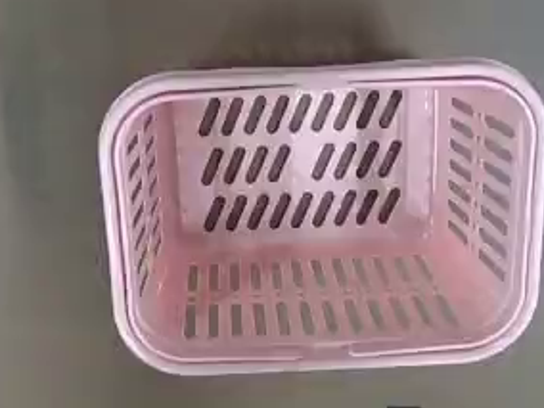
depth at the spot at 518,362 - 68.0 cm.
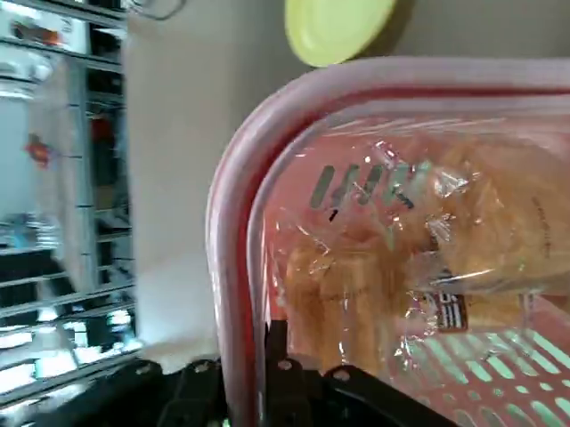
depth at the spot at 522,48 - 29.4 cm.
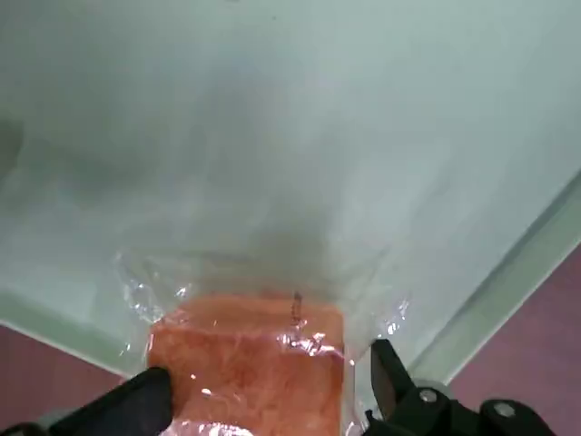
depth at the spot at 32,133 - 14.3 cm.
